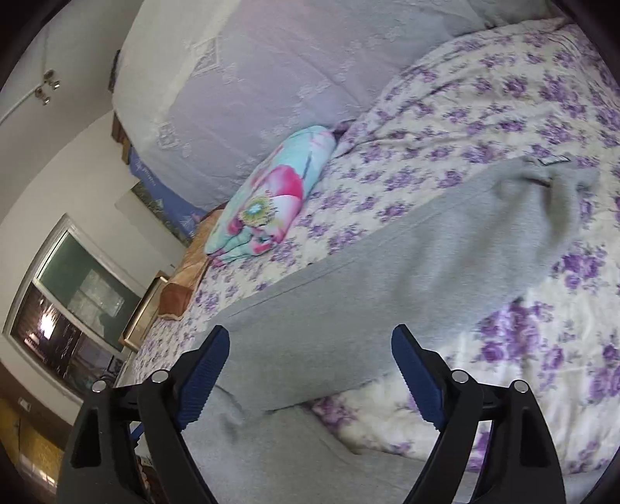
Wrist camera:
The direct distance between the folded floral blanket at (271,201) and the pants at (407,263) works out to 357 mm.
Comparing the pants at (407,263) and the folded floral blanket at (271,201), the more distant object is the folded floral blanket.
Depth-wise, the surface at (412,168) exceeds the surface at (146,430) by 346 mm.
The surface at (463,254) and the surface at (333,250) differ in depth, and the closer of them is the surface at (463,254).
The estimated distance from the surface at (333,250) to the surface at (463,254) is 221 mm.
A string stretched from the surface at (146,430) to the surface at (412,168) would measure 474 mm.
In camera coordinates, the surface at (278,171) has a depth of 566 mm.
